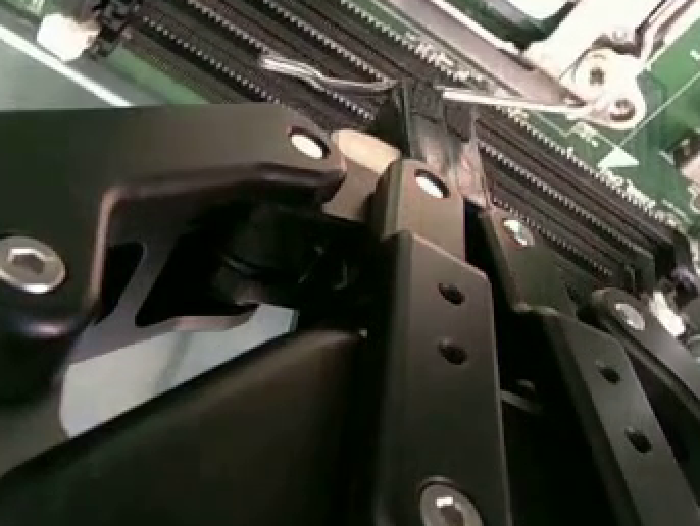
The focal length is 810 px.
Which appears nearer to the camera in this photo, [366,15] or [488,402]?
[488,402]

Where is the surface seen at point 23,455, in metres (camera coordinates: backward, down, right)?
(-0.071, 0.017, -0.029)

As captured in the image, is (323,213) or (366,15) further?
(366,15)

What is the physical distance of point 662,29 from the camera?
0.158 metres

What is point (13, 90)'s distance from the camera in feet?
0.577

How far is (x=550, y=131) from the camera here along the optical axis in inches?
7.23

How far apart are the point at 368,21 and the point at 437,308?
0.312 ft

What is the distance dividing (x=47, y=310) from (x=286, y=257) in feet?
0.163

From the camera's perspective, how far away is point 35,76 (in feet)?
0.596

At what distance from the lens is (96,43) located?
17.4cm

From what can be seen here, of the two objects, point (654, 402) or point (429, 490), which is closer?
point (429, 490)

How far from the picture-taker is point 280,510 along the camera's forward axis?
7.0 centimetres

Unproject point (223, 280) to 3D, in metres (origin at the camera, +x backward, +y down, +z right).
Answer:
(-0.116, 0.003, -0.018)

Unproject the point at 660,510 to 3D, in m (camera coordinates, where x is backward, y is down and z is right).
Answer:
(-0.083, 0.026, 0.032)

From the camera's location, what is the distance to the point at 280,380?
8.4 cm

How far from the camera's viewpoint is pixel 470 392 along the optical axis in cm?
8.5

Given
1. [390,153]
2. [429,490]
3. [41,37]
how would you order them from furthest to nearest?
[41,37] > [390,153] > [429,490]

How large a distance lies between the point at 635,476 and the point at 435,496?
0.028m

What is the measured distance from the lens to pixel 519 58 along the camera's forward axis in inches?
6.71

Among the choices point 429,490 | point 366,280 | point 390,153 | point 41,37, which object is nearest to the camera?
point 429,490

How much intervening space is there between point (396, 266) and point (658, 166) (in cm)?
10.8

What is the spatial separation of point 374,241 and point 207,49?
0.294ft
